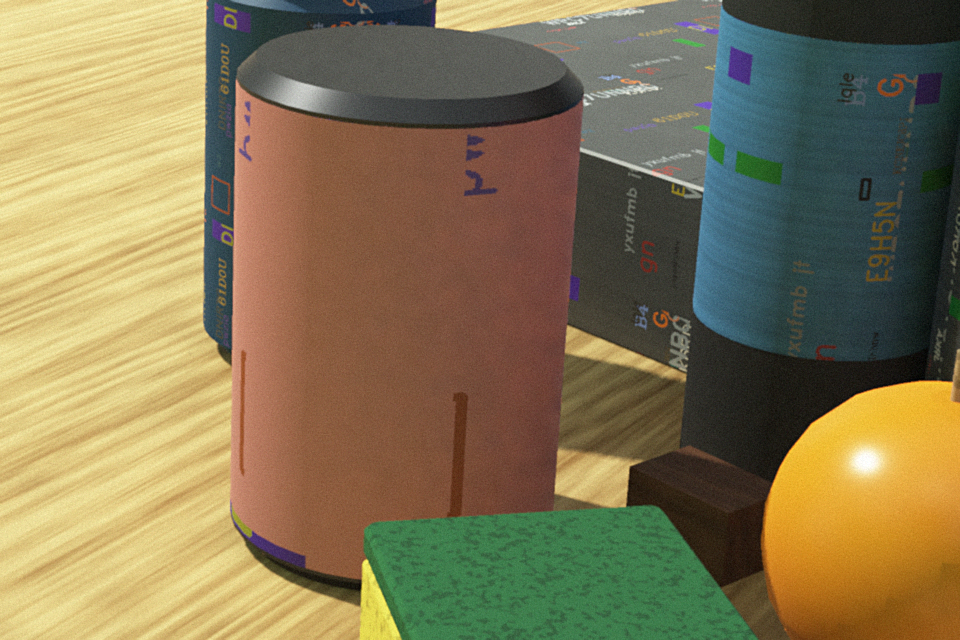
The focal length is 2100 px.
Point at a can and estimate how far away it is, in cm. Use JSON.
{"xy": [397, 284], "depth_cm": 42.4}
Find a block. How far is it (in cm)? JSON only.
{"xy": [707, 508], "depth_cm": 46.3}
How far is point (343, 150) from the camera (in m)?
0.42
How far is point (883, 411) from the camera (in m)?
0.40
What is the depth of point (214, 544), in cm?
47.1
